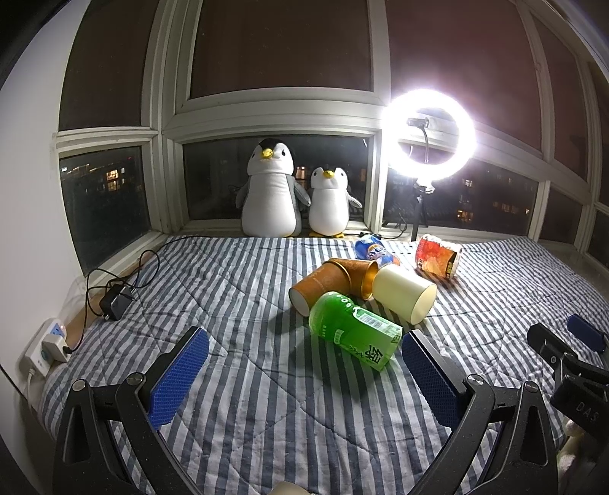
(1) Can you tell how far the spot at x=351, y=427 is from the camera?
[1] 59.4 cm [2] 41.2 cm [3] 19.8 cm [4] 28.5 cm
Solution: 3
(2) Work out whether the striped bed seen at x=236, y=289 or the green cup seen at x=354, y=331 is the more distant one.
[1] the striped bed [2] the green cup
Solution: 1
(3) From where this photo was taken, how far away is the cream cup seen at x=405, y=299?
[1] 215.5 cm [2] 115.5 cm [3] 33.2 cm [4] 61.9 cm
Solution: 3
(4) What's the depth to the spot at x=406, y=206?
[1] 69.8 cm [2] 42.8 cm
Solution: 1
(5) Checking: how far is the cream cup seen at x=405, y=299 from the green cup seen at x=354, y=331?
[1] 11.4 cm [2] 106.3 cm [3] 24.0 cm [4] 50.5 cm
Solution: 1
